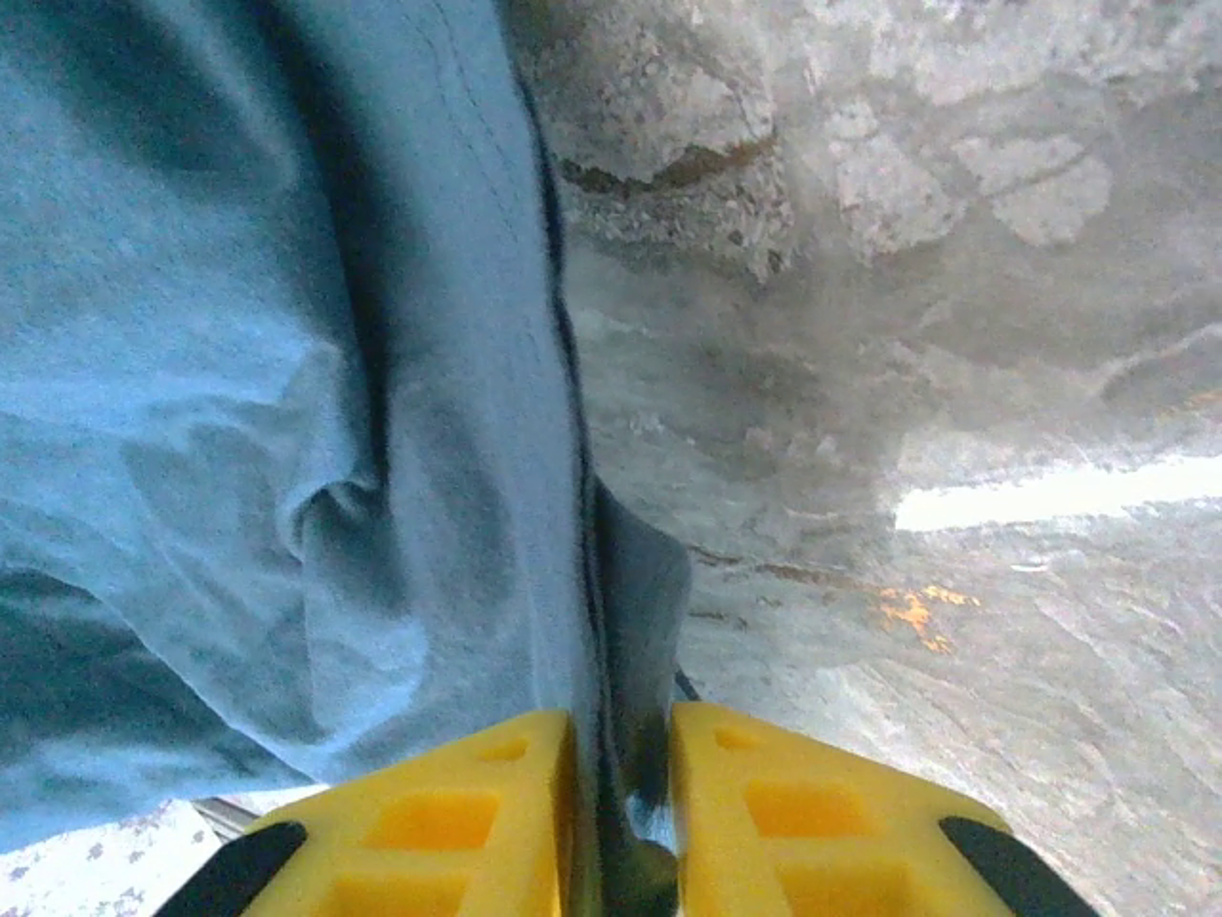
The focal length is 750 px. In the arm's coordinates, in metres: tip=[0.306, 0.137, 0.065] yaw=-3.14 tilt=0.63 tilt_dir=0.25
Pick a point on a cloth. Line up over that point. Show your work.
Cloth: pixel (316, 539)
Where the gripper would land: (793, 522)
Error right in the picture ≈ -0.083 m
Error up in the picture ≈ -0.014 m
Picture right, in the arm's axes = (cos(yaw), sin(yaw)) = (cos(-3.14), sin(-3.14)) = (-1.000, -0.002)
Picture up, in the arm's axes = (-sin(yaw), cos(yaw)) = (0.002, -1.000)
Move = error right × picture right + error up × picture up = -0.083 × (-1.000, -0.002) + (-0.014) × (0.002, -1.000) = (0.083, 0.014) m
Goal = tip + move = (0.306, 0.137) + (0.083, 0.014) = (0.389, 0.151) m
Distance to move = √(0.083² + 0.014²) = 0.084 m
Lined up already (within 0.02 m)? 0.084 ≥ 0.02, so no
